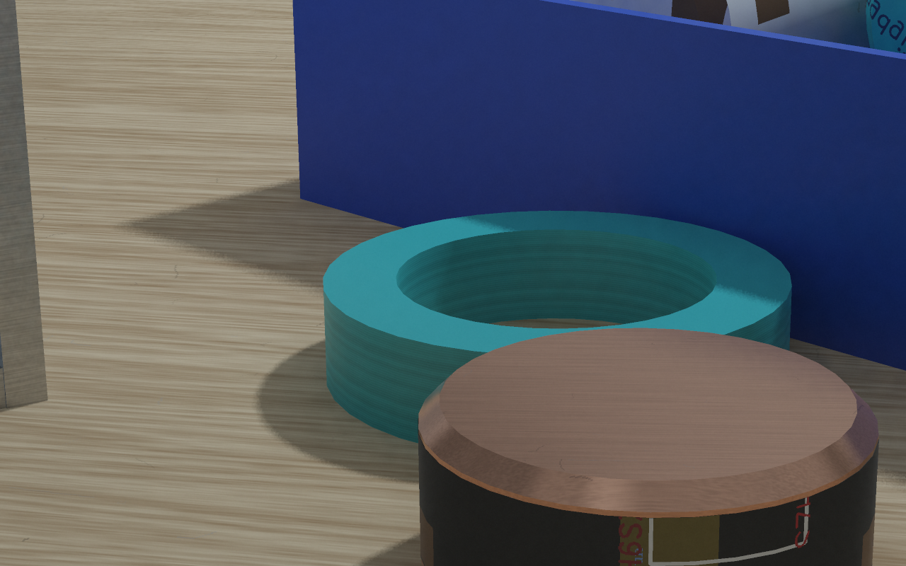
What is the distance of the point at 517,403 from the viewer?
376mm

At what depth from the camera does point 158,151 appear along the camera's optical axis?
70.0 centimetres

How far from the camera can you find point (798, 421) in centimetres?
36.6

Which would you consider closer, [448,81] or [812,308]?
[812,308]

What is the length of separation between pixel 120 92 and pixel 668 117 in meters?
0.32

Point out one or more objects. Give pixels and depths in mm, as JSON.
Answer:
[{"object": "can", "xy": [646, 455], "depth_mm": 352}]

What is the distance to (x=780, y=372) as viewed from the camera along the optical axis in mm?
389

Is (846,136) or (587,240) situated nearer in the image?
(846,136)

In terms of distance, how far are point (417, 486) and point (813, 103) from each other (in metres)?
0.14

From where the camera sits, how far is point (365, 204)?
0.62 metres

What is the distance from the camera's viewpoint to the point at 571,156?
55.1 centimetres

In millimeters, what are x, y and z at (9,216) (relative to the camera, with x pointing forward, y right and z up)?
(461, -100, 15)

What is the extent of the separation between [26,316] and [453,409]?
0.452 ft

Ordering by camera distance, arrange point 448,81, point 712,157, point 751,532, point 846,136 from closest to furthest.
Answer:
point 751,532
point 846,136
point 712,157
point 448,81

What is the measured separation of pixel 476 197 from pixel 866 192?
13.4cm

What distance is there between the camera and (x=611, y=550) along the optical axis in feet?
1.12

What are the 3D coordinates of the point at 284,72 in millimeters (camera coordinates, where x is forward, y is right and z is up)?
(817, -67, 84)

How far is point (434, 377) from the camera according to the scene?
17.38 inches
